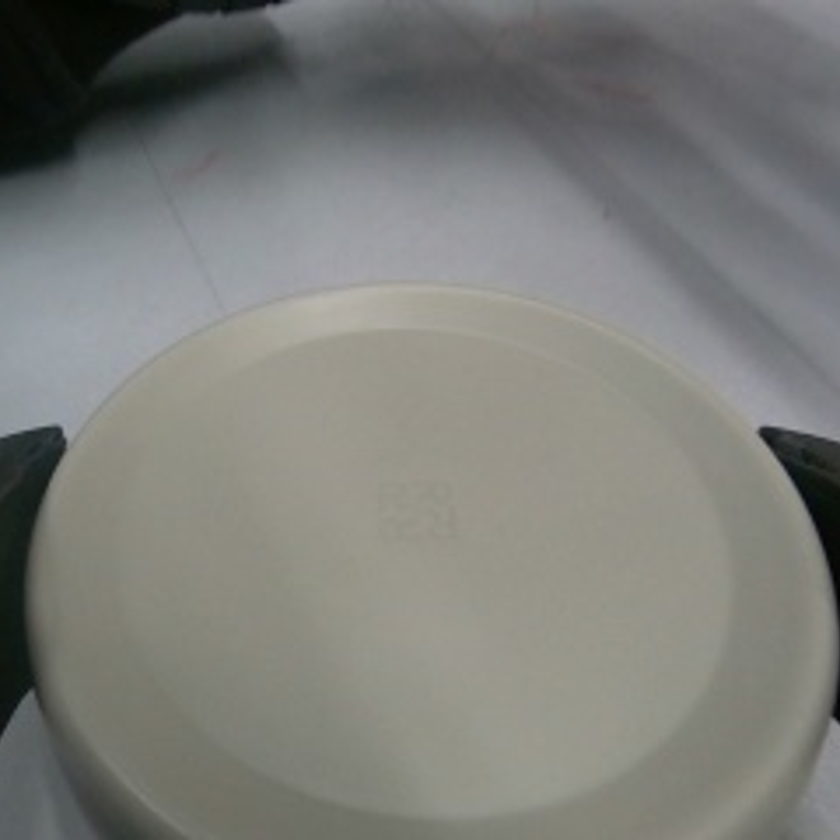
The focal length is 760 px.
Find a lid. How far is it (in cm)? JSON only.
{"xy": [432, 586], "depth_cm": 7.0}
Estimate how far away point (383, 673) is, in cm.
6.4
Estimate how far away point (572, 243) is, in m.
0.16
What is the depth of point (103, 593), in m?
0.07
